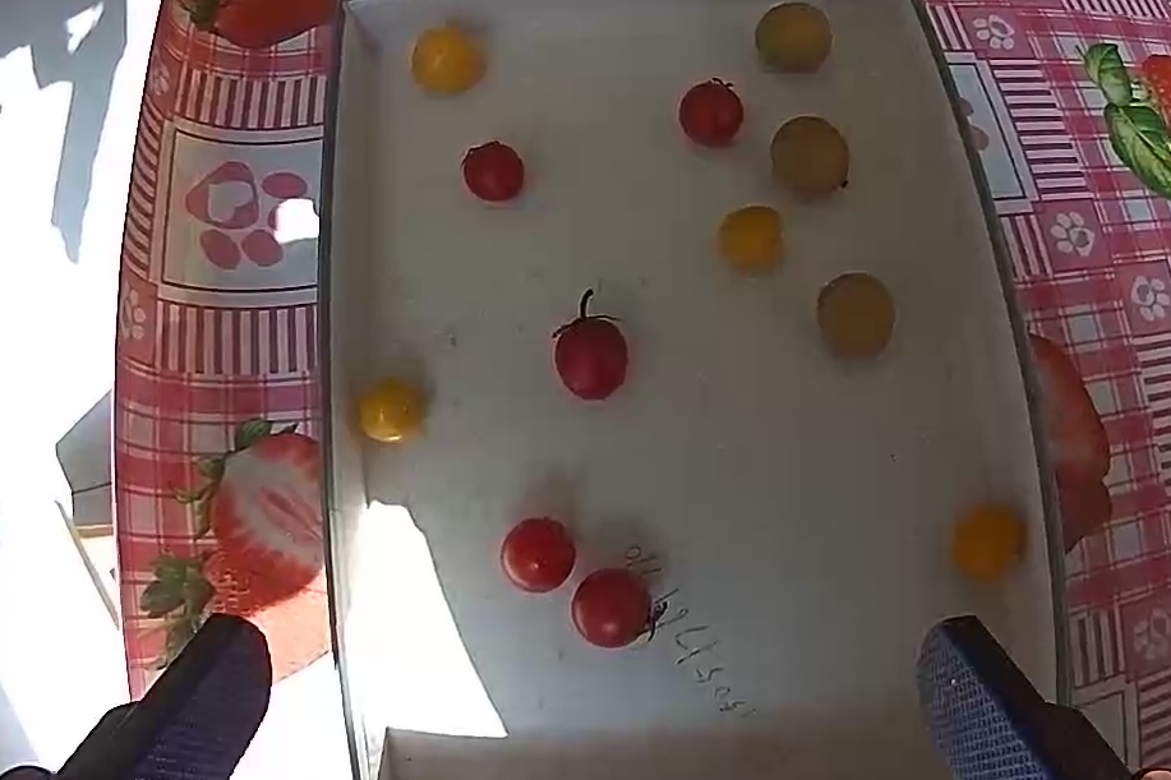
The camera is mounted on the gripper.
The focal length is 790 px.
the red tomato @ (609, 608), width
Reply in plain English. Maybe 2.3 cm.
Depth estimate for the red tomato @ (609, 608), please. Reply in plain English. The red tomato @ (609, 608) sits about 21.4 cm away.
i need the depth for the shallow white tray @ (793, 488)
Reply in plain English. It's 23.6 cm away.
